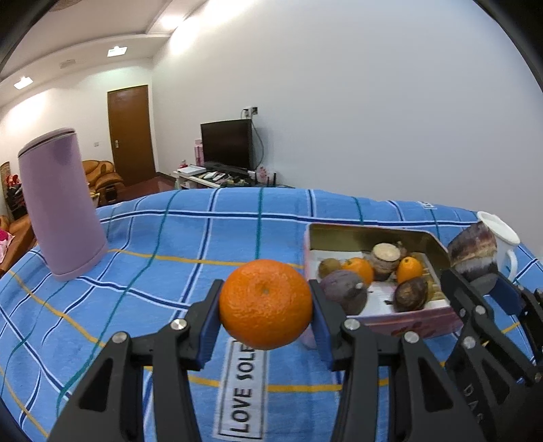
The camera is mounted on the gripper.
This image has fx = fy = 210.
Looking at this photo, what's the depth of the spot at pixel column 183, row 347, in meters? It's roughly 0.065 m from the lens.
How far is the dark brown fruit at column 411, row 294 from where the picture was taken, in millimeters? Roughly 167 mm.
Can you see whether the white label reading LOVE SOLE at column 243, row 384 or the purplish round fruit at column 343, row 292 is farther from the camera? It would be the purplish round fruit.
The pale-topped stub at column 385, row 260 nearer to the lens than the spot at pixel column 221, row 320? no
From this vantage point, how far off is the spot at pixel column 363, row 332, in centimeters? Approximately 6.9 cm.
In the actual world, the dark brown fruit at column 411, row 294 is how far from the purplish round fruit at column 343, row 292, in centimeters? They're about 8.4 cm apart.
